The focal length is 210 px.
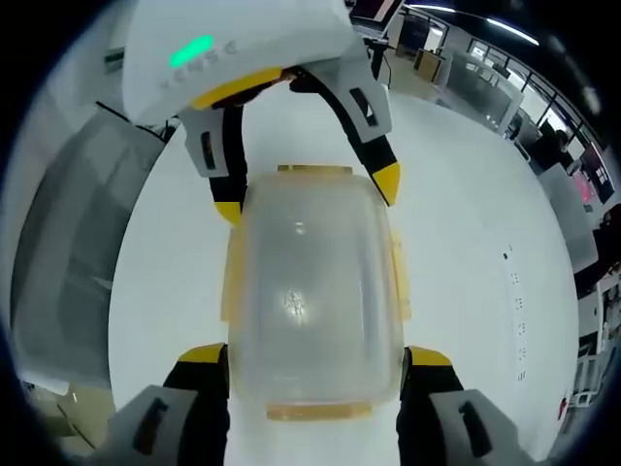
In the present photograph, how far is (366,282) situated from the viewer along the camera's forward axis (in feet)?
0.52

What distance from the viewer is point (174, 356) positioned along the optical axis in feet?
0.50

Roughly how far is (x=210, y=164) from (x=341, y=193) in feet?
0.37

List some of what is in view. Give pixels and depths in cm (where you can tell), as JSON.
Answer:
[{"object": "container", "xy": [316, 291], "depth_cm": 15.6}, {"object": "grey chair", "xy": [68, 243]}, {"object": "yellow latch", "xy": [316, 412]}]

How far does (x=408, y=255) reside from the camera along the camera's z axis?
211 millimetres

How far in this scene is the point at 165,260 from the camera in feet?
0.64

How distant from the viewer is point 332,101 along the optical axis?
0.09 metres

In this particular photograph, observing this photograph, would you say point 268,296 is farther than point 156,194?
No

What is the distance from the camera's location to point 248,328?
0.14m

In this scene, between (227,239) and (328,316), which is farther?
(227,239)

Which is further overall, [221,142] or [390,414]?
[390,414]

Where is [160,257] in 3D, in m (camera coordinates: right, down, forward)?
(-0.183, 0.012, 0.196)

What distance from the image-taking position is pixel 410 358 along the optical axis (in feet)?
0.28

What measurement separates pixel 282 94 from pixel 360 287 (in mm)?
439

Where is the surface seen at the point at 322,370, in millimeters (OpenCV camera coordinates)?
(8, 90, 130)

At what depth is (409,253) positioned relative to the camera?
8.36 inches

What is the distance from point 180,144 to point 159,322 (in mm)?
307

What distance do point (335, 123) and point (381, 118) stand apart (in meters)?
0.26
